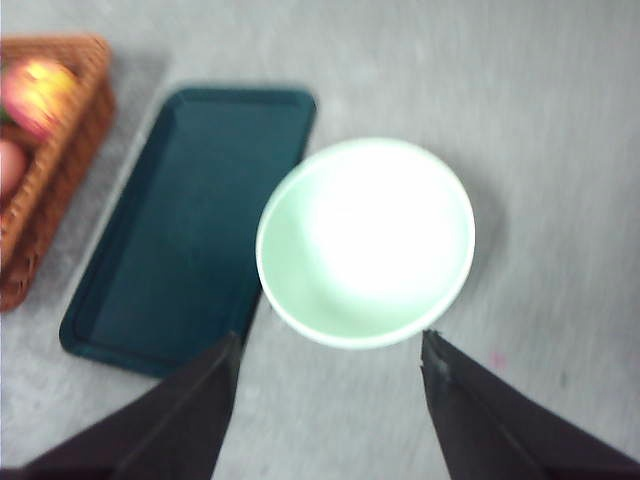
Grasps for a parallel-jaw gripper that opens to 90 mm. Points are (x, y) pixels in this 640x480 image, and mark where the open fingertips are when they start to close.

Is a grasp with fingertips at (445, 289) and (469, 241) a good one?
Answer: No

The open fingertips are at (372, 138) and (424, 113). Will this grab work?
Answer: No

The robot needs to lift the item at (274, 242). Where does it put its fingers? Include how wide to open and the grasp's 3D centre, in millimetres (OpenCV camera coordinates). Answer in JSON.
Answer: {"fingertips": [[246, 245], [333, 222]], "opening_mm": 67, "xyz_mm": [-29, -3, 328]}

